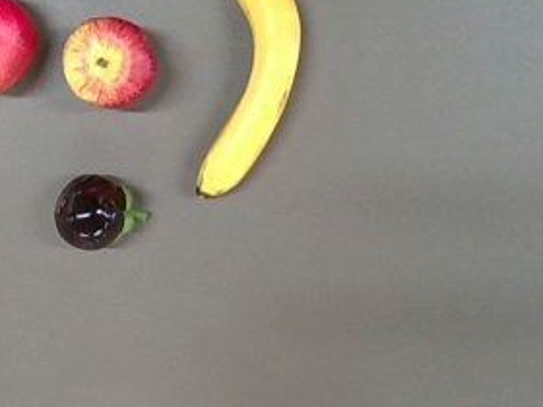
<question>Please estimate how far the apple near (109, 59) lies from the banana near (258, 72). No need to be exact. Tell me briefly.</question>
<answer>About 0.12 m.</answer>
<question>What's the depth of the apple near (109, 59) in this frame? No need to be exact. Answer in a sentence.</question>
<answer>I'd say 0.56 m.</answer>
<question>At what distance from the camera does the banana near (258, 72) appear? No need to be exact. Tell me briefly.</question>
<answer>About 0.59 m from the camera.</answer>
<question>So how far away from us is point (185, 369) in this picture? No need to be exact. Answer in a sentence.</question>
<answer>I'd say 0.66 m.</answer>
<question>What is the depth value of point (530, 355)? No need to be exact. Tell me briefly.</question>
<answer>Roughly 0.68 m from the viewpoint.</answer>
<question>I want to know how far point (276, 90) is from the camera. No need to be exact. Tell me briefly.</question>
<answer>About 0.59 m.</answer>
